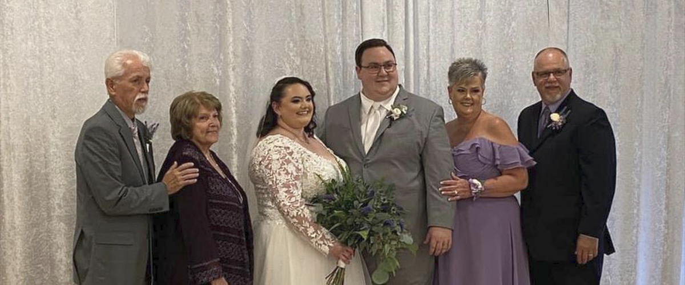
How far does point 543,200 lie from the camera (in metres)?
3.46

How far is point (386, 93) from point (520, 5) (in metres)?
1.33

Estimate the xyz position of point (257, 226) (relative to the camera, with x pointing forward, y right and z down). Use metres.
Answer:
(3.30, -0.40, 0.39)

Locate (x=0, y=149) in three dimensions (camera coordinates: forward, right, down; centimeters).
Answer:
(319, -153, 3)

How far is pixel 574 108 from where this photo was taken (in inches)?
136

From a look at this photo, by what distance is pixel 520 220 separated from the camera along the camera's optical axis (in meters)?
3.56

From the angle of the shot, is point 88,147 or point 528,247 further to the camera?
point 528,247

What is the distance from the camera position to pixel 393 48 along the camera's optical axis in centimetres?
409

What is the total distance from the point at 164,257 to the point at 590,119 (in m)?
2.04

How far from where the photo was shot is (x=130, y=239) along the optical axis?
2.85 metres

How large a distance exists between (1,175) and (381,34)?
2.09 metres

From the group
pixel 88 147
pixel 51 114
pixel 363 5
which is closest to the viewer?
pixel 88 147

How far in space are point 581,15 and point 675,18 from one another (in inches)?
23.5

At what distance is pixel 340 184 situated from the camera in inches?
125

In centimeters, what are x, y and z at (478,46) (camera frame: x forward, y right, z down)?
(421, 80, -57)

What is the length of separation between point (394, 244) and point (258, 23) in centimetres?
141

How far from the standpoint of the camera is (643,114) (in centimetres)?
438

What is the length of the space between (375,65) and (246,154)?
2.49 feet

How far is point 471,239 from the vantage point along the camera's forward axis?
3410 mm

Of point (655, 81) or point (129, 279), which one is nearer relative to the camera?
point (129, 279)

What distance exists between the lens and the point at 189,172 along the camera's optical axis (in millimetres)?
2867

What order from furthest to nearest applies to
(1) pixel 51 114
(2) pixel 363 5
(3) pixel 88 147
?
(2) pixel 363 5
(1) pixel 51 114
(3) pixel 88 147
